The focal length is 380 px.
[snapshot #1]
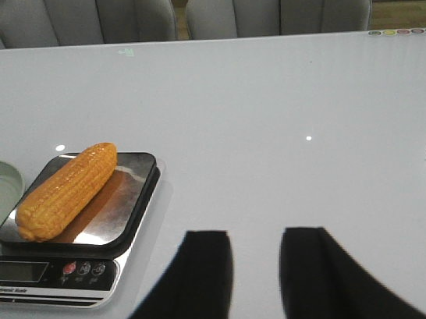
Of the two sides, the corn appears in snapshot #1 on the left.
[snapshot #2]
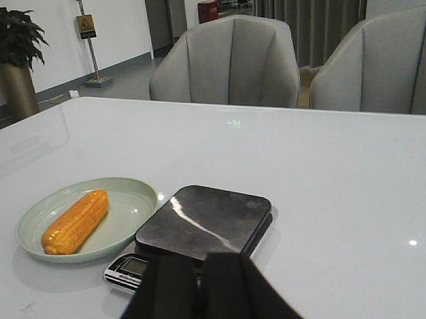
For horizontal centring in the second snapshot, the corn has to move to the right.
